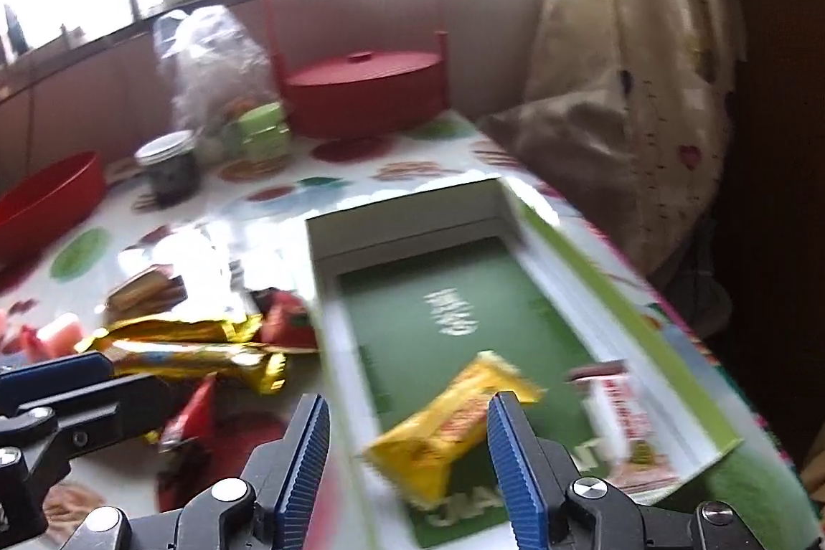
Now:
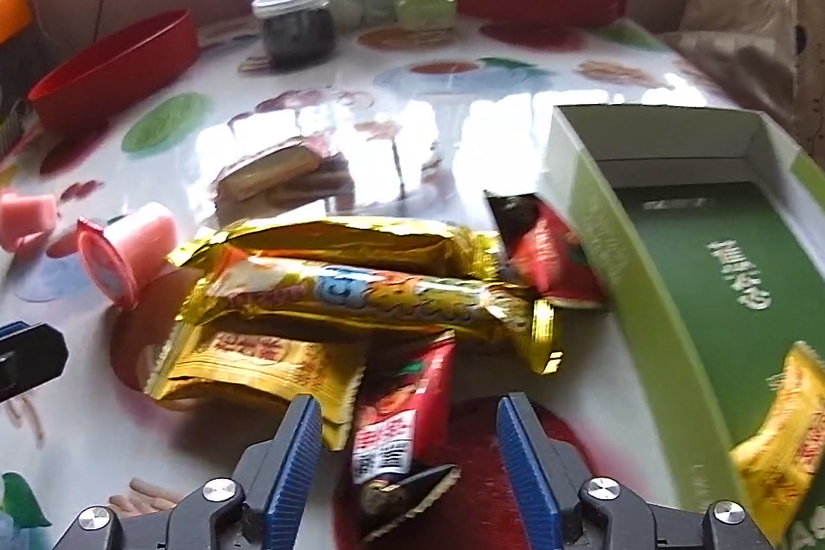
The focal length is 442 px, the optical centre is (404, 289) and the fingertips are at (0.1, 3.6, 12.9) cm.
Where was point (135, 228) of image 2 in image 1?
[56, 330]
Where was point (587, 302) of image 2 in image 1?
[306, 349]
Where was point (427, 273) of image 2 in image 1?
[209, 342]
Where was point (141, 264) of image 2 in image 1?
[60, 354]
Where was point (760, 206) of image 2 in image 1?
[499, 253]
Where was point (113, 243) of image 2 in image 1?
[43, 341]
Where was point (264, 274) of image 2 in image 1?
[119, 353]
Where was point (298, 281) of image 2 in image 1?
[136, 355]
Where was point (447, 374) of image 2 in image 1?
[208, 396]
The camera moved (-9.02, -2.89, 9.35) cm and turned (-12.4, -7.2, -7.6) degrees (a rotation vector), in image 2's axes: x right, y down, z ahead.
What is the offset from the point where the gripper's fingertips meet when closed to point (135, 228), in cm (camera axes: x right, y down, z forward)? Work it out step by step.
Same point in image 1: (56, 330)
Lens distortion: too large to triangulate
Depth: about 17.5 cm
Right of the camera: about -12.3 cm
Down from the camera: about -2.8 cm
From the fingertips = (right, down, depth) - fingertips = (-12.3, -2.8, 17.5) - (0.1, 3.6, 12.9) = (-12.4, -6.4, 4.6) cm
Between the fingers? no
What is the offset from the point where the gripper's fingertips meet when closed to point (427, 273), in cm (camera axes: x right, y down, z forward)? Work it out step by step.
Same point in image 1: (209, 342)
Lens distortion: too large to triangulate
Depth: about 15.8 cm
Right of the camera = (x - centre x) * depth / focal length = (427 - 404) * 15.8 / 442 = 0.8 cm
Down from the camera = (y - centre y) * depth / focal length = (273 - 289) * 15.8 / 442 = -0.6 cm
From the fingertips = (right, down, depth) - fingertips = (0.8, -0.6, 15.8) - (0.1, 3.6, 12.9) = (0.7, -4.2, 2.9) cm
Between the fingers? no
